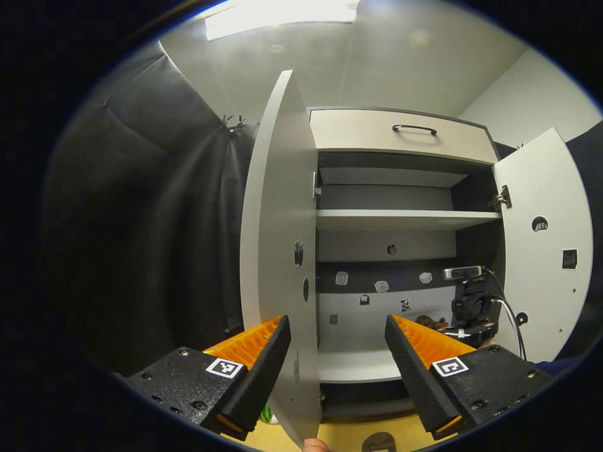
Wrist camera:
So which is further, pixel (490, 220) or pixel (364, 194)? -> pixel (364, 194)
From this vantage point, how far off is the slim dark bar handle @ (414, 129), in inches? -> 16.1
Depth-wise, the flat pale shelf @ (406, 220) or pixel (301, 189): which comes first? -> pixel (301, 189)
